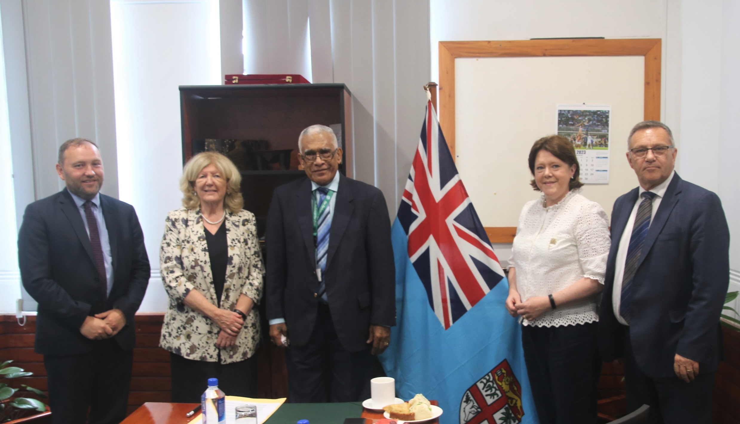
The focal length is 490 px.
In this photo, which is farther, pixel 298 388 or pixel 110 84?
pixel 110 84

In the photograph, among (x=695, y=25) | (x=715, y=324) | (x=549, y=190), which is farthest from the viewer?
(x=695, y=25)

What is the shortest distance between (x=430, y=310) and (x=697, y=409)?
3.68 feet

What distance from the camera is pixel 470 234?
2414 mm

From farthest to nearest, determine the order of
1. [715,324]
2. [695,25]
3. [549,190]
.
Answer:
[695,25]
[549,190]
[715,324]

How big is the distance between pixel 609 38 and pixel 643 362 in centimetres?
191

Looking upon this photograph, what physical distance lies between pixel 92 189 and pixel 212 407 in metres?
1.35

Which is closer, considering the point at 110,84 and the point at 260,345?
the point at 260,345

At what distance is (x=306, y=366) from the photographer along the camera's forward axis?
2189 millimetres

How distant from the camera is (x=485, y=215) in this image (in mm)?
2908

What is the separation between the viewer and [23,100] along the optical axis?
113 inches

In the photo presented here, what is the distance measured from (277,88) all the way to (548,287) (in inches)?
66.6

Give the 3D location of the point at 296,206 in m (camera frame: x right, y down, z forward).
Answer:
(-0.34, -0.02, 2.24)

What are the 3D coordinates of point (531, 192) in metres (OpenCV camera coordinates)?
(0.96, -0.12, 2.90)

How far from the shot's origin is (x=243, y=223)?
91.9 inches

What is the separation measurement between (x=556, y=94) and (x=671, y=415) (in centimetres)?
178

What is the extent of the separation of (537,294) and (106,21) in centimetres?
281

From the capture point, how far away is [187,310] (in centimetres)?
223

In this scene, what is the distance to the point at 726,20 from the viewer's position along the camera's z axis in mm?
2564

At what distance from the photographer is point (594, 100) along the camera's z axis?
283 centimetres

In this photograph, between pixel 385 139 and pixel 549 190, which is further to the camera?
pixel 385 139

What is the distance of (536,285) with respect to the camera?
2.06 meters

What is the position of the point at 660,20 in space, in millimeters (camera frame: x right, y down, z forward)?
(1660, -1096, 2797)
